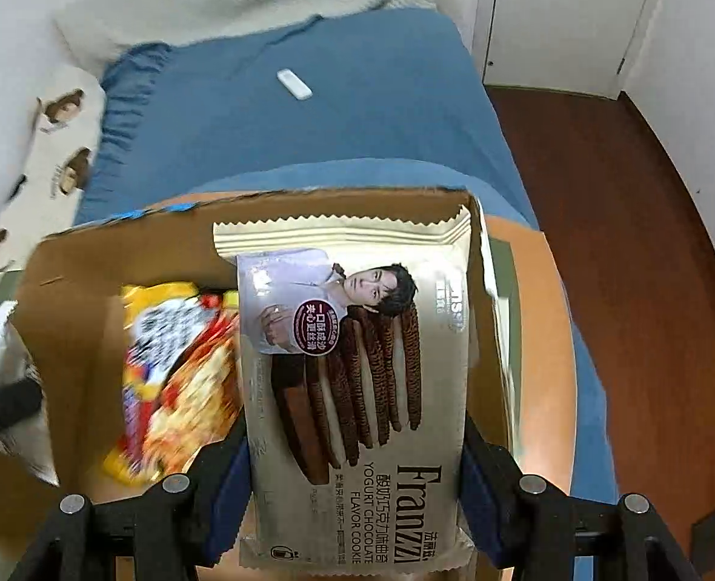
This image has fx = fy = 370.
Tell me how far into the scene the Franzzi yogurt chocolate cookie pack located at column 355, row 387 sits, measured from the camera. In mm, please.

approximately 92 millimetres

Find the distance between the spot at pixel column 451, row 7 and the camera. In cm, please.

approximately 111.7 centimetres

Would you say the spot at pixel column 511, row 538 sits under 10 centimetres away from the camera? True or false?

true

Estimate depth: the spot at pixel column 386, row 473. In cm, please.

approximately 9.1 centimetres

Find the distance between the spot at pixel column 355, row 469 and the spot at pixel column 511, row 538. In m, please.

approximately 0.045 metres

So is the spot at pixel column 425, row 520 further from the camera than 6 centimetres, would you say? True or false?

true

